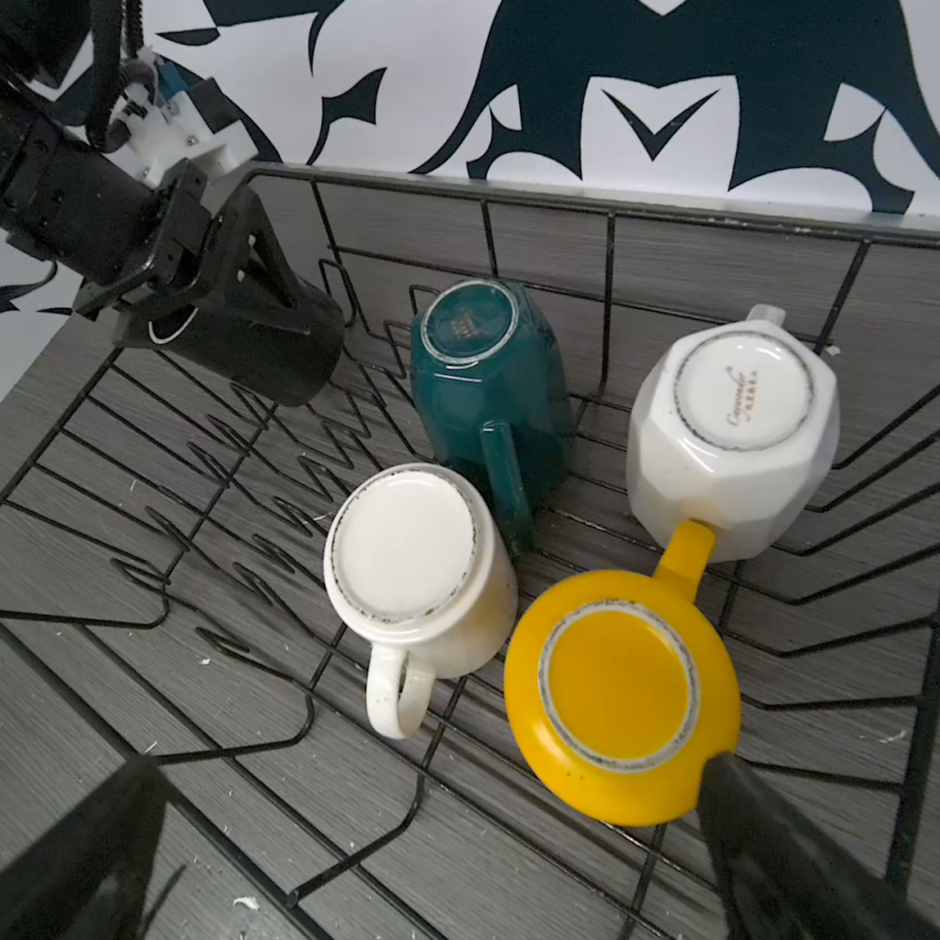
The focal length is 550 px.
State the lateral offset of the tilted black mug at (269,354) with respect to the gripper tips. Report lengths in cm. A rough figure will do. left by 10 centimeters
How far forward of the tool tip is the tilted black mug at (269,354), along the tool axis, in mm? 280 millimeters
